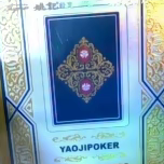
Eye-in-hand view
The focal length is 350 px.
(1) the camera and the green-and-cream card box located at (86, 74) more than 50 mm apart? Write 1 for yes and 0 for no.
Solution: 1
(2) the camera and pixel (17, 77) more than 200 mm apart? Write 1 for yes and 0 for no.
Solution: 0
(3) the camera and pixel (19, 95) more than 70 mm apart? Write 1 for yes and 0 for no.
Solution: 1
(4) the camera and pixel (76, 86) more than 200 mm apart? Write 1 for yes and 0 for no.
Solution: 0
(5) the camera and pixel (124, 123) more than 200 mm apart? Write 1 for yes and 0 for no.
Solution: 0
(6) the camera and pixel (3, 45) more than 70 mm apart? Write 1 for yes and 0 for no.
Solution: 1
